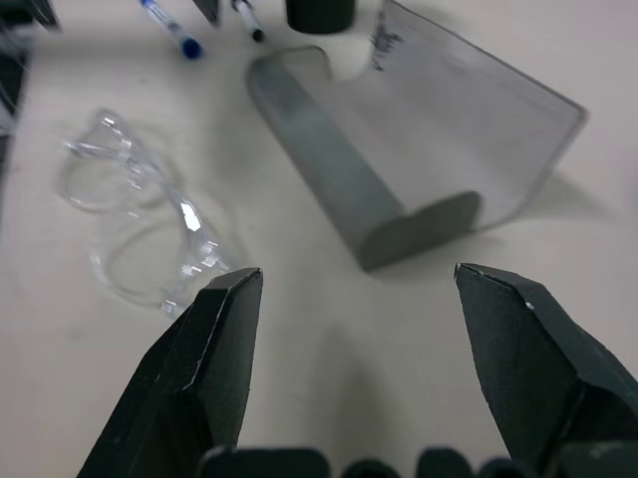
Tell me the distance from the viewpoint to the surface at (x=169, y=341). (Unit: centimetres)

6.4 cm, roughly.

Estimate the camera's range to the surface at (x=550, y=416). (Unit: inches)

2.4 in from the camera.

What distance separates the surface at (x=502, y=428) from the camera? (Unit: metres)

It's about 0.075 m away.

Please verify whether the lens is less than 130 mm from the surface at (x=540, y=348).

yes

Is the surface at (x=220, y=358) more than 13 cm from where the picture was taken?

no

